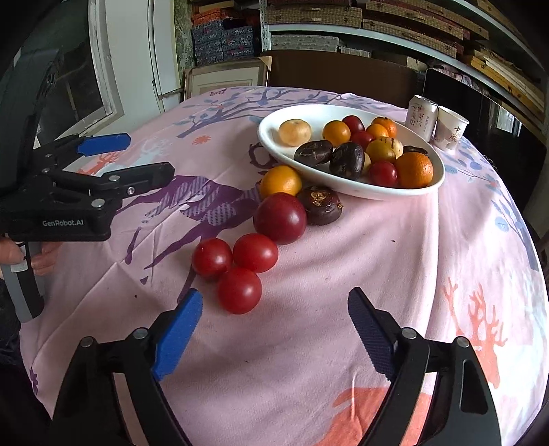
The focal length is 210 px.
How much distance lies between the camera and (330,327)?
12.5 cm

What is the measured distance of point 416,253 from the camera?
15.7 cm

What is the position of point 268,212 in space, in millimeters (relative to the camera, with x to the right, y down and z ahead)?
(-5, -16, 152)

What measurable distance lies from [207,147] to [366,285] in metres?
0.285

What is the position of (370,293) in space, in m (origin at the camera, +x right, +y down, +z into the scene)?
(0.069, 0.043, 0.138)

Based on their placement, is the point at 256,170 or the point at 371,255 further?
the point at 256,170

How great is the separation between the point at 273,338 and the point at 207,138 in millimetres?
315

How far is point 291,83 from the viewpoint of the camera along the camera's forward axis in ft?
3.256

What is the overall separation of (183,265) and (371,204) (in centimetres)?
18.7

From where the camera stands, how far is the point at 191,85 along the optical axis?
112.6cm

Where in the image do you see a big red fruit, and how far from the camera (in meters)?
[280, 218], 0.150 meters

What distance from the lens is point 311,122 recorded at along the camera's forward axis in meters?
0.310

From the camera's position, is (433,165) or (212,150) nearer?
(433,165)

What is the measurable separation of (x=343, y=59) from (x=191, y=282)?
1231 mm

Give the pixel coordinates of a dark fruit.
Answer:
(320, 205)

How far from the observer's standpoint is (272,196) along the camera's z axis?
0.520 feet

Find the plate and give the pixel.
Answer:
(268, 134)

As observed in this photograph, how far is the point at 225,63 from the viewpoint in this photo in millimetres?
986

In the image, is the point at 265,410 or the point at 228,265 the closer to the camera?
the point at 265,410

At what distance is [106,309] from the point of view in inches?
5.07
